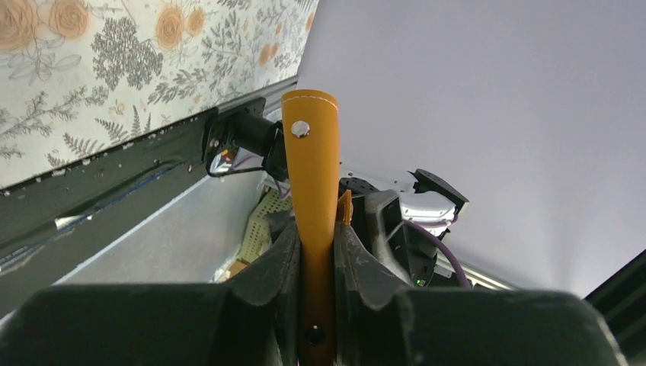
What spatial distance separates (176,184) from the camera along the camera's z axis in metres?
0.452

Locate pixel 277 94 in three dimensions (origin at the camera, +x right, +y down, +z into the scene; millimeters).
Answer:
(-103, -201, 718)

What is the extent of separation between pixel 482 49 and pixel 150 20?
2.168 ft

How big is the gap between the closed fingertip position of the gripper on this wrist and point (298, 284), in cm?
5.3

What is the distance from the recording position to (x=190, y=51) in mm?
361

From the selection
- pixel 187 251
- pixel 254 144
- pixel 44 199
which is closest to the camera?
pixel 44 199

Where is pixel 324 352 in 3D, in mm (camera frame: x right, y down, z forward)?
(0, 54, 106)

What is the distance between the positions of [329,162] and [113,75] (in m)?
0.253

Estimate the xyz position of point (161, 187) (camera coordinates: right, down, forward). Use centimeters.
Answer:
(-21.1, 0.2, 42.2)

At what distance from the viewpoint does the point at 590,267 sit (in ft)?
2.739

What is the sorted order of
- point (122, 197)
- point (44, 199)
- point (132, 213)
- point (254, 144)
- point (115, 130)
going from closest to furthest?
point (44, 199)
point (115, 130)
point (122, 197)
point (132, 213)
point (254, 144)

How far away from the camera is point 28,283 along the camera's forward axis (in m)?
0.280

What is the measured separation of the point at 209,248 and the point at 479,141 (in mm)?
676

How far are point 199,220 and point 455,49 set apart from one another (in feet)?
2.108

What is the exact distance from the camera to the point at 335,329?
10.2 cm

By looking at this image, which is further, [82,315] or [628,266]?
[628,266]

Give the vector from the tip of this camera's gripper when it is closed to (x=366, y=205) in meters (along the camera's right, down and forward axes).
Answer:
(0.032, -0.005, 0.086)

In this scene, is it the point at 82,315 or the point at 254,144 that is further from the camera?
the point at 254,144

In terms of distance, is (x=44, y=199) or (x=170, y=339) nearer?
(x=170, y=339)

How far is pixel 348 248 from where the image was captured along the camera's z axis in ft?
0.341

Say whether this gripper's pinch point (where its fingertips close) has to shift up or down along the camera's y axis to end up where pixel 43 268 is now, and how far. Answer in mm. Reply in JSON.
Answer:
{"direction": "down", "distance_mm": 53}

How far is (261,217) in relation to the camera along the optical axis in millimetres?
950

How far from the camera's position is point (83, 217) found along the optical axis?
0.309 m

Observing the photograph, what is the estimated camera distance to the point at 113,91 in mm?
284

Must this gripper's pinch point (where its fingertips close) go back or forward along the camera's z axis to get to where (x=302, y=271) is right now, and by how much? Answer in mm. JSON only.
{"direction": "back", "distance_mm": 41}

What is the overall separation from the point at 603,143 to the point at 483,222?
0.309m

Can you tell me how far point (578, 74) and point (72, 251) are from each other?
0.899 meters
